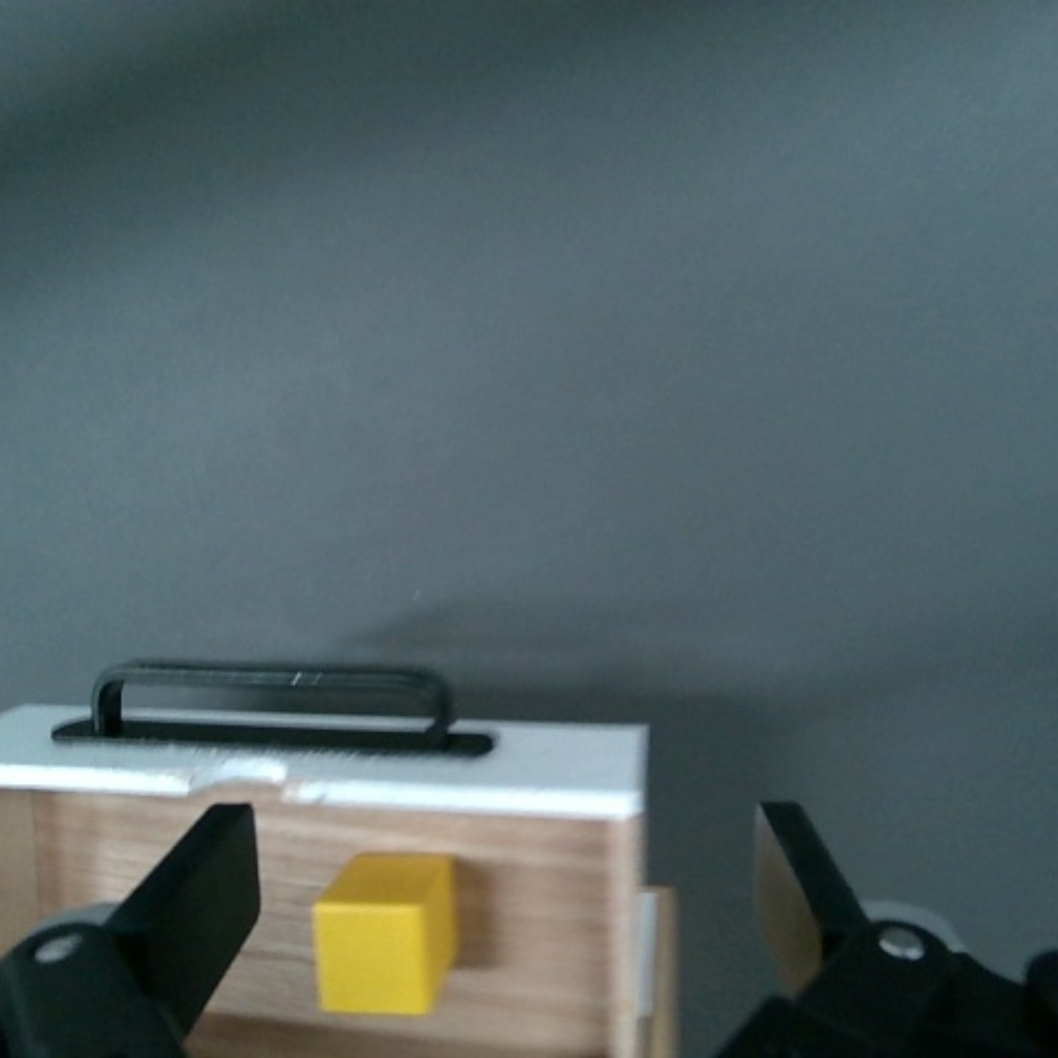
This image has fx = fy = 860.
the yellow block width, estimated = 64 millimeters.
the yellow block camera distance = 360 millimeters.
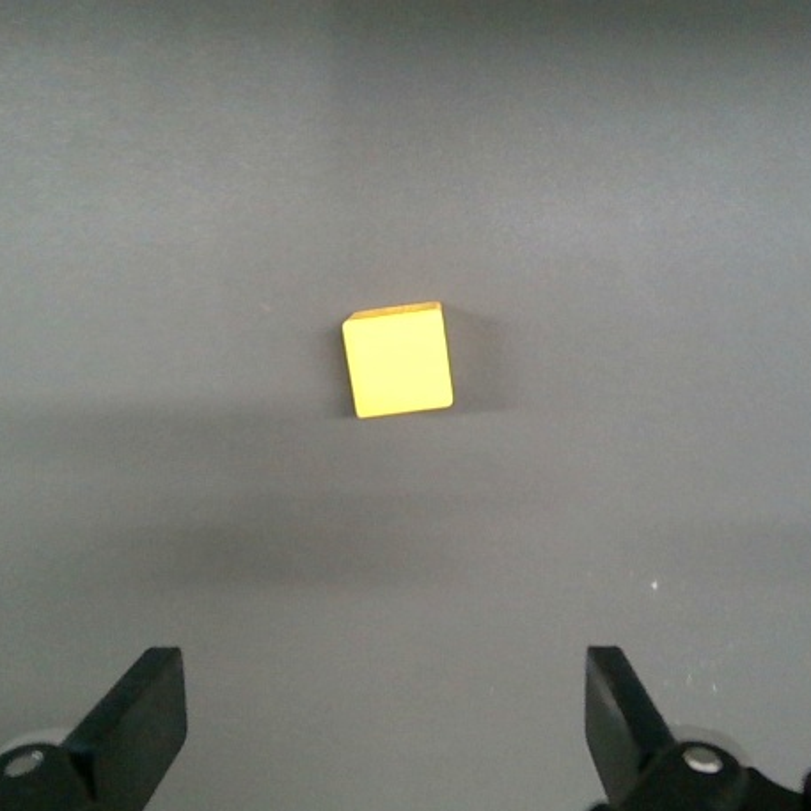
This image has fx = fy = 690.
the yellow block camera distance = 341 millimeters.
